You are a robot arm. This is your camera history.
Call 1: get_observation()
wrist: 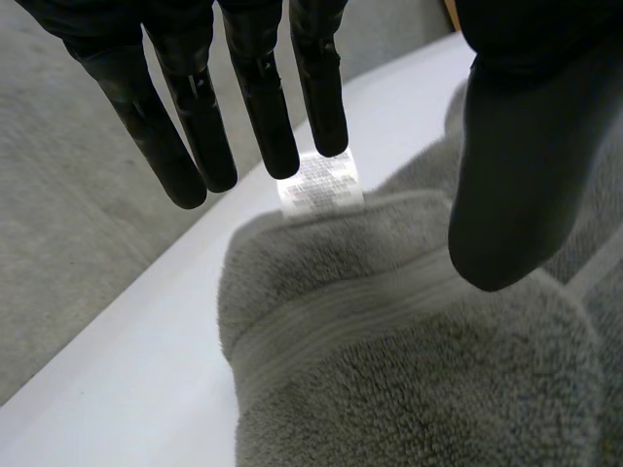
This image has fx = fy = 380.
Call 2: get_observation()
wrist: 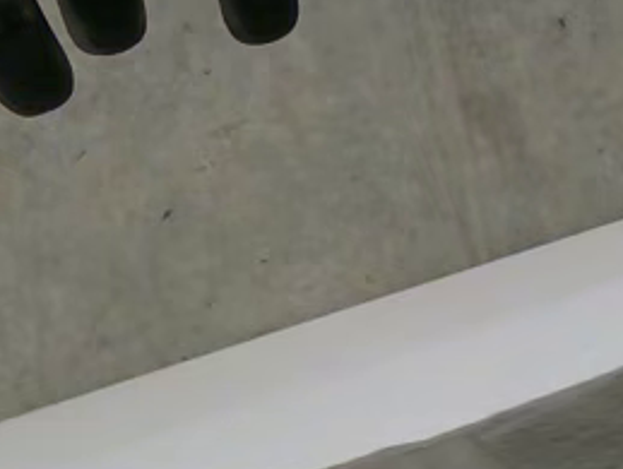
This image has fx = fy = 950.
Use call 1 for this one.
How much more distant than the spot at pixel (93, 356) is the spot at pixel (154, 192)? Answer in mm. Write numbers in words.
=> one hundred seventy-six millimetres
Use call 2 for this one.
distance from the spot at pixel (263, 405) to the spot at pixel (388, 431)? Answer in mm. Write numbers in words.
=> one hundred five millimetres
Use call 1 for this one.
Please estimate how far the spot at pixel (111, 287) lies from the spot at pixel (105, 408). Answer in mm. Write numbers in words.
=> two hundred ninety-four millimetres
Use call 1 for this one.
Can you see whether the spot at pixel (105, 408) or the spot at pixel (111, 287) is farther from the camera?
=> the spot at pixel (111, 287)
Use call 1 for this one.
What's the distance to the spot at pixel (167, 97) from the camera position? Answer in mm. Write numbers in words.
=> six hundred eighty millimetres
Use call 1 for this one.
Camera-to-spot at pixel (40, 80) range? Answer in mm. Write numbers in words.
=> five hundred sixty-seven millimetres
